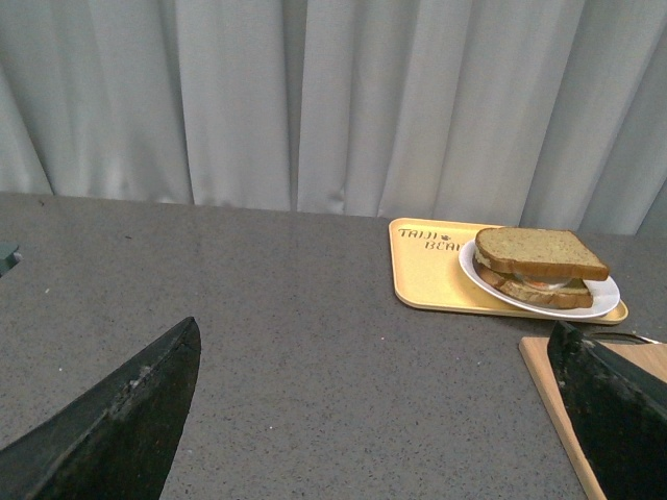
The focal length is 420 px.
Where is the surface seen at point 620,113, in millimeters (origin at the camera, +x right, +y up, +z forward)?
(441, 220, 631)

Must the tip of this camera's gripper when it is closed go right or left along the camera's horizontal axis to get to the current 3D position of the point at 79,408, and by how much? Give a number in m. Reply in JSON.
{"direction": "left", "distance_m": 0.052}

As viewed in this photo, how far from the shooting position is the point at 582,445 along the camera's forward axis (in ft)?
0.286

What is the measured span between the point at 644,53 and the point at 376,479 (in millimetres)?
668

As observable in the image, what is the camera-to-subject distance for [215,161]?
0.695m

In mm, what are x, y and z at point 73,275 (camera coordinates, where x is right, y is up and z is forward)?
(-352, -26, 560)

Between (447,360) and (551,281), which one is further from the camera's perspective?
(551,281)

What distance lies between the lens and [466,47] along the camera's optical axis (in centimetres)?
58.9

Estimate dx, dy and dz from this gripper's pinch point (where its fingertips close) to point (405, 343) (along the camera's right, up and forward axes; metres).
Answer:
(0.075, -0.083, 0.384)

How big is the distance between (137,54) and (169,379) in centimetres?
66.1

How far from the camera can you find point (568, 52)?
588 millimetres

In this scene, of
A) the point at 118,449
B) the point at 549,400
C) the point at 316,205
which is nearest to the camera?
the point at 118,449

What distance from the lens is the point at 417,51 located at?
0.581m

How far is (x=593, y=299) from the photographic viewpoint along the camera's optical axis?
0.530m

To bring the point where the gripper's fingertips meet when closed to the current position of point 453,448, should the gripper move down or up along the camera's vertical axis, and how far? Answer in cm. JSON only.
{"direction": "down", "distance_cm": 15.4}

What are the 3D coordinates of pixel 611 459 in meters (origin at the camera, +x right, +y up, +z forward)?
(0.053, -0.039, 0.079)

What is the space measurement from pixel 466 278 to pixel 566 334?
20.88 inches

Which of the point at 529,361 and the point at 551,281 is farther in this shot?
the point at 551,281

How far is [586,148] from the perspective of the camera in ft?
2.202

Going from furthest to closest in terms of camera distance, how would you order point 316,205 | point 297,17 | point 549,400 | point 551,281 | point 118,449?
1. point 316,205
2. point 297,17
3. point 551,281
4. point 549,400
5. point 118,449

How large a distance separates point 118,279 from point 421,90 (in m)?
0.506

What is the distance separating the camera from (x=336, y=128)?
2.143 ft

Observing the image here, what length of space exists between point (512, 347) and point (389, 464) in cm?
22.4

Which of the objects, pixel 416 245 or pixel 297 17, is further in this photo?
pixel 416 245

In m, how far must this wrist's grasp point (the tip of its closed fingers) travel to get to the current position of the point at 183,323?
0.045

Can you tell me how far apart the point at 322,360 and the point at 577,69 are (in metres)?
0.572

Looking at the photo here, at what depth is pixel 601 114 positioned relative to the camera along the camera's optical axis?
63.8cm
